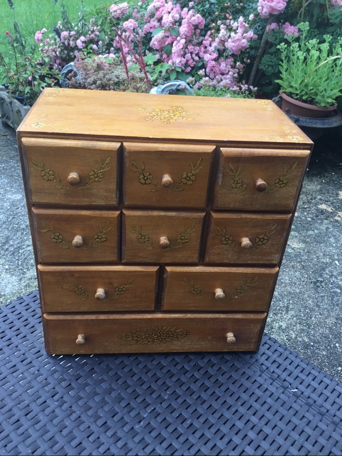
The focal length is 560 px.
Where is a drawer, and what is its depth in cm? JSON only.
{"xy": [151, 333], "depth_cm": 76.9}
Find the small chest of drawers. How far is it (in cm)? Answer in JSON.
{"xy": [158, 218], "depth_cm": 67.4}
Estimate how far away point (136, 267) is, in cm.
71.3
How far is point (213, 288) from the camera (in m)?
0.738
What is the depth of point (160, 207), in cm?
66.9
